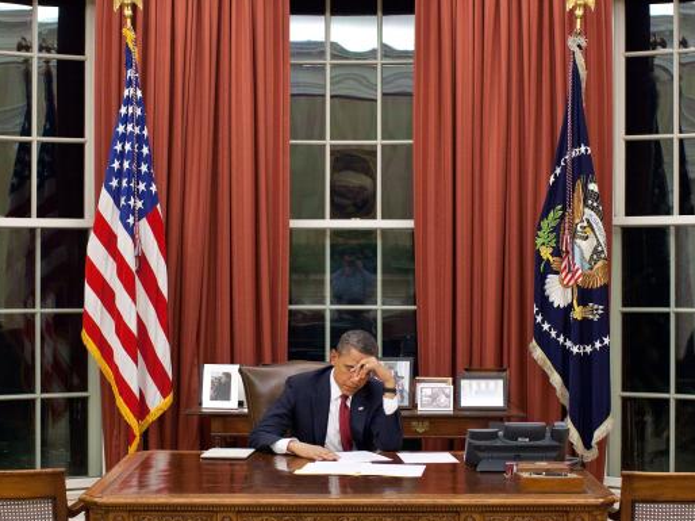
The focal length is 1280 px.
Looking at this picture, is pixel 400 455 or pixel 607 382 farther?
pixel 607 382

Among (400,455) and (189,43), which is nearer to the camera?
(400,455)

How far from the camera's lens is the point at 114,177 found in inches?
265

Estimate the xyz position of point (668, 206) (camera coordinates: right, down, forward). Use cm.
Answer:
(181, -30, 719)

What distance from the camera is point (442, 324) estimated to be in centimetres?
710

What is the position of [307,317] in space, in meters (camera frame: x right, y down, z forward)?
(-0.23, 0.33, 7.40)

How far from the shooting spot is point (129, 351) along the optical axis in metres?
6.69

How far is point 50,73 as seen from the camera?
7299mm

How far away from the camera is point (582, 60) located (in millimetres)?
6826

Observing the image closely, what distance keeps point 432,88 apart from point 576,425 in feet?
6.69

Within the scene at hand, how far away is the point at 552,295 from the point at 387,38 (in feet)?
6.00

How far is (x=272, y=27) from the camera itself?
7234 mm

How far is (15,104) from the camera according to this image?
23.6 ft

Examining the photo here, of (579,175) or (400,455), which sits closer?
(400,455)

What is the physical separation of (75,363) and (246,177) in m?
1.45

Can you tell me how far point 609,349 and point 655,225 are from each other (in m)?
0.82

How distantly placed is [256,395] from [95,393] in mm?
1483

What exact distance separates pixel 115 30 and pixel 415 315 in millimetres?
2329

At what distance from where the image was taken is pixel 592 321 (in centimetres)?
684

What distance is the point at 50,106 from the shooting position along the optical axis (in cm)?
729

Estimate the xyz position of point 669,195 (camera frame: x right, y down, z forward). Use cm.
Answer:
(181, -36, 719)
